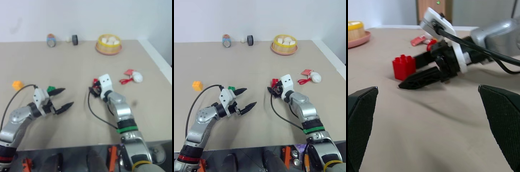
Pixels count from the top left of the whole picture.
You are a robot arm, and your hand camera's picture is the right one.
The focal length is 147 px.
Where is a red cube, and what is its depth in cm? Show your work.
Location: (403, 67)
Endpoints: (393, 68), (415, 65)
Size in pixels = √((415 - 393)² + (68 - 65)²) = 22 px
True size ≈ 4.1 cm
Distance from the camera = focal length × true size / size in pixels = 147 × 4.1 / 22 = 27.4 cm
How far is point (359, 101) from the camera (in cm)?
7.3
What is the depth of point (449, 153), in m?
0.145
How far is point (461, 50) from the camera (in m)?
0.218
